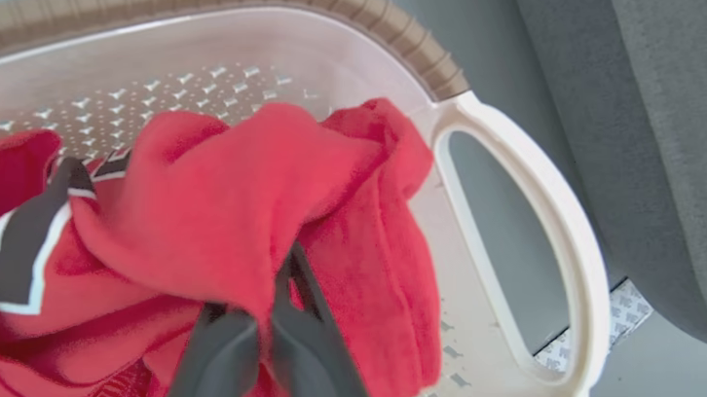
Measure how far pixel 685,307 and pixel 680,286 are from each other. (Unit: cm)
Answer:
2.0 cm
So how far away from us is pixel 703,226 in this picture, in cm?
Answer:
27.1 cm
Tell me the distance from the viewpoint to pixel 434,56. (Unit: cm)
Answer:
14.5 cm
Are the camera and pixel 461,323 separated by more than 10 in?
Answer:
no
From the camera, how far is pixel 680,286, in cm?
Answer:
30.5 cm
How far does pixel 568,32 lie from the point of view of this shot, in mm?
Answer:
284 mm
